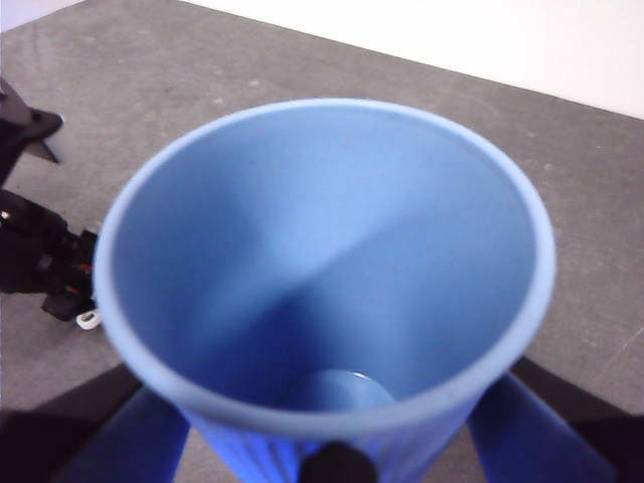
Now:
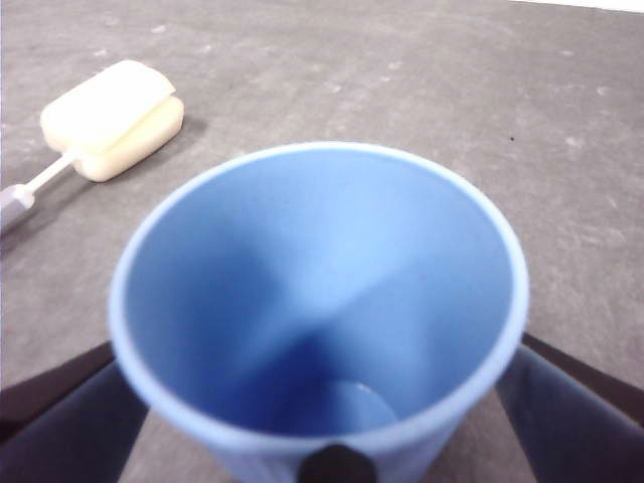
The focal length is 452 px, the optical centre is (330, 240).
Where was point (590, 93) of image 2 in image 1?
[540, 167]
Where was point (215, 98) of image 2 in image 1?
hidden
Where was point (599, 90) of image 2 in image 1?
[546, 166]
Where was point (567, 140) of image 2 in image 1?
hidden
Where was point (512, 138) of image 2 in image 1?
hidden
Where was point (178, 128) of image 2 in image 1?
hidden
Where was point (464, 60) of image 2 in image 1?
hidden
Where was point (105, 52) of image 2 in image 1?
[221, 100]
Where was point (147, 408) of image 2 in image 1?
on the gripper
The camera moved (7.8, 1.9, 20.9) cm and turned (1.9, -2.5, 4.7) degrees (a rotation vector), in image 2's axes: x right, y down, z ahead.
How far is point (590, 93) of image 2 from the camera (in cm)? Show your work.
Same point in image 1: (540, 167)
Lens distortion: small
Corrected for the turn = (540, 167) rotated by (-1.9, 2.5, -4.7) degrees = (557, 163)
Disparity in y = 163 - 93 = 70 px
Pixels from centre = 163 - 240 = -77 px
Depth = (focal length * move down - pixels from centre * move ahead) / disparity = (452 * 1.9 - (-77) * 20.9) / 70 = (858.8 - (-1609.3)) / 70 = 2468.1 / 70 = 35.3 cm
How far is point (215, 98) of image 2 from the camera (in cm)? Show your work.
Same point in image 1: hidden, so can't triangulate
Depth ≈ 36.8 cm
